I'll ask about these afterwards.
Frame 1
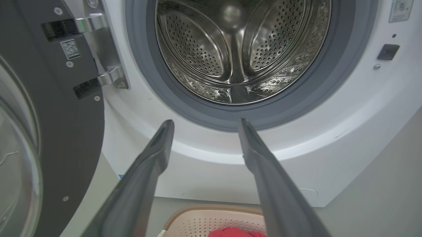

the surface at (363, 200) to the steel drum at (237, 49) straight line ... 26.6 in
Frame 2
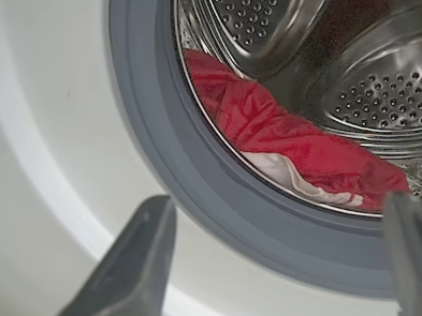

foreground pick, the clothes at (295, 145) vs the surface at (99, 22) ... the surface at (99, 22)
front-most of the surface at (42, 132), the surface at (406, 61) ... the surface at (42, 132)
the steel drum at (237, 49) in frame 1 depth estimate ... 24.0 in
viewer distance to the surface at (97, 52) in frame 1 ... 9.5 in
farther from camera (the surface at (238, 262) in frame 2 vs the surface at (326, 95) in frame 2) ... the surface at (326, 95) in frame 2
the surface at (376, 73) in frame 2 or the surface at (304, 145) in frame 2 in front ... the surface at (304, 145) in frame 2
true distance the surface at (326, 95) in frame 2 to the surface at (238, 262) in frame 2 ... 15.8 in
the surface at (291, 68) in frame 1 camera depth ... 22.8 in
